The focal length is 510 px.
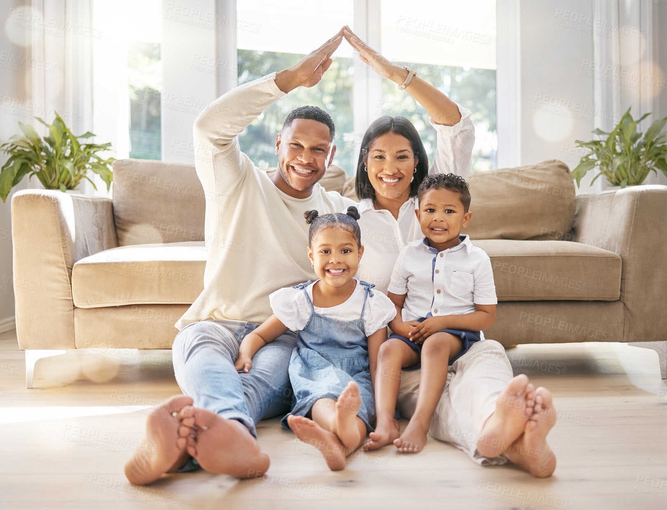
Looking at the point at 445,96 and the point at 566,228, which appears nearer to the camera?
the point at 445,96

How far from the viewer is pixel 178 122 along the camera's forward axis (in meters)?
3.05

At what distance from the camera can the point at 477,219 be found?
7.52ft

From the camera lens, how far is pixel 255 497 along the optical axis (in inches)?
35.8

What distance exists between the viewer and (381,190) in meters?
1.51

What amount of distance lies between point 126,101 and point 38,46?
521 millimetres

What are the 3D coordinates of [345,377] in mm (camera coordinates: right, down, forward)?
(29, 298, 1251)

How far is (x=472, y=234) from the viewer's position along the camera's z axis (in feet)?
7.57

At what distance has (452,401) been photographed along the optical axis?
1186mm

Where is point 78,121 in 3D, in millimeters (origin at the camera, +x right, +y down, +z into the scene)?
(-1492, -777, 2998)

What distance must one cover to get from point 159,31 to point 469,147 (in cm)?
234

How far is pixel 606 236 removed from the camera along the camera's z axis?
1881 mm

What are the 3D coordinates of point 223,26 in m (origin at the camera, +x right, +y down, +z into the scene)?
(-0.66, -1.37, 3.09)

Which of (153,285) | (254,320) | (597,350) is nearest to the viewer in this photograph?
(254,320)

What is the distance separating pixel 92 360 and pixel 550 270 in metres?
1.79

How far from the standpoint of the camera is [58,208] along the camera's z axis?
1685mm

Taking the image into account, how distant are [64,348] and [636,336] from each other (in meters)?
1.93

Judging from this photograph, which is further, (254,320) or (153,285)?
(153,285)

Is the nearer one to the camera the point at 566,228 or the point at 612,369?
the point at 612,369

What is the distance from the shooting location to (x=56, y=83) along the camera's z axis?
2.93 m

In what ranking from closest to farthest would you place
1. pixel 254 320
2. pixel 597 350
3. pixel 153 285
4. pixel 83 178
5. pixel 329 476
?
1. pixel 329 476
2. pixel 254 320
3. pixel 153 285
4. pixel 597 350
5. pixel 83 178

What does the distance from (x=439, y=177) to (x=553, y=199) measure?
3.58 feet

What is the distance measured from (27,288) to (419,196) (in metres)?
1.30
